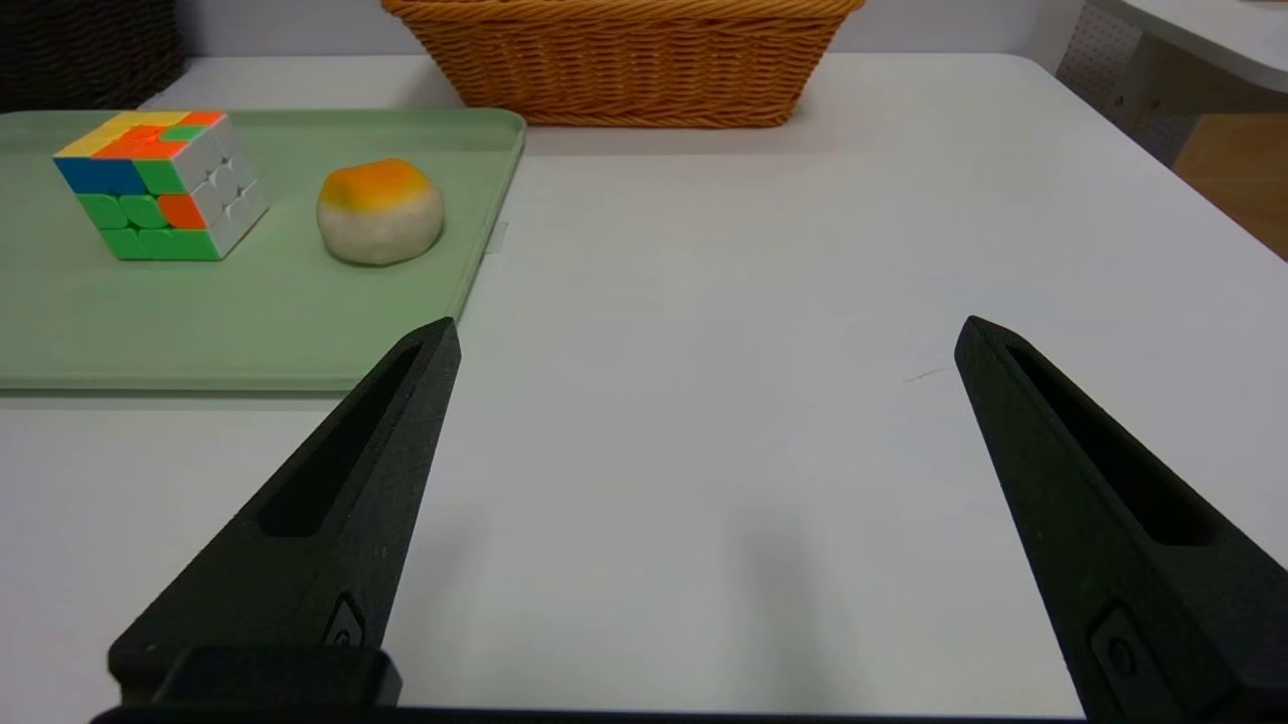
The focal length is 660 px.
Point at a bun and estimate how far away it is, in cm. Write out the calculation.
Position in the image: (380, 210)
Opposite edges: (317, 226), (443, 200)
Apparent span = √((443 − 317)² + (226 − 200)²) = 129 px
Real span ≈ 6.2 cm
Distance = focal length × real span / apparent span = 660 × 6.2 / 129 = 31.7 cm
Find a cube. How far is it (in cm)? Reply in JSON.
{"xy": [161, 183], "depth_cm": 30.1}
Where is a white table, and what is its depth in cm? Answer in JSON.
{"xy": [764, 301], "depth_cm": 31.0}
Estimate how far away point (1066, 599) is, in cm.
8.4
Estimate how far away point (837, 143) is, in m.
0.437
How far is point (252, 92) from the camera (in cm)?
51.8
